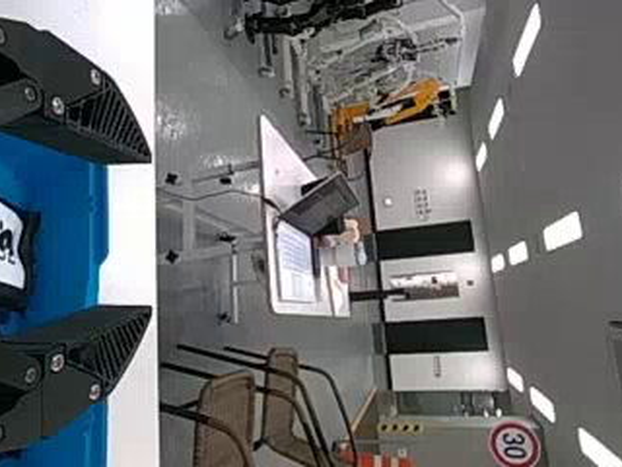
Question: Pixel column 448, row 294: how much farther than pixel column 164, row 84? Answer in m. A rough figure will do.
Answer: approx. 5.5 meters

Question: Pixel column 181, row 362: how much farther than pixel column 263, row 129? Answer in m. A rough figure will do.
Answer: approx. 0.6 meters

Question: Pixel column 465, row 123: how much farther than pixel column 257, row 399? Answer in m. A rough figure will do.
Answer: approx. 4.9 meters

